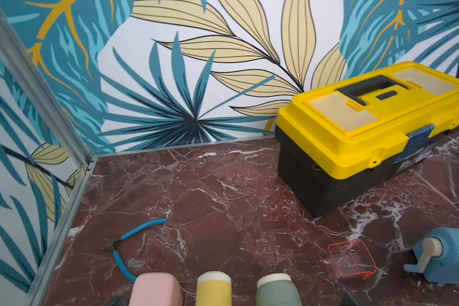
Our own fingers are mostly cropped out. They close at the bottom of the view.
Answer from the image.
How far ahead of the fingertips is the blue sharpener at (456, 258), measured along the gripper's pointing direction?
about 0.165 metres
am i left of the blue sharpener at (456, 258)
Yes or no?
yes
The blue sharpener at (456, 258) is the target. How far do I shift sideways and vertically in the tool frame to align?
right: 0.315 metres / down: 0.146 metres
